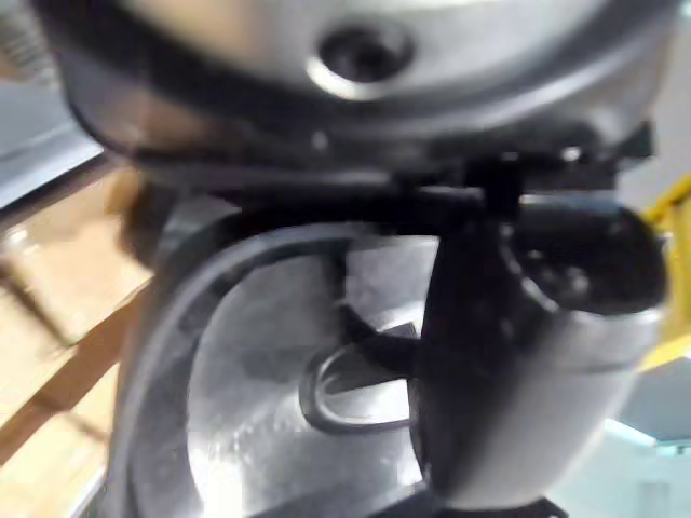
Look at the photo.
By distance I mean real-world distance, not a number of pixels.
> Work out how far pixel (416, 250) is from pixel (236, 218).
47 mm
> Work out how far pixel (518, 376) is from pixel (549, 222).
25 mm
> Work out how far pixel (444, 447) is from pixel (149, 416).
69 mm
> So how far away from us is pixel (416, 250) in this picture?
90 mm
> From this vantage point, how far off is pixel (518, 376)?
49 mm
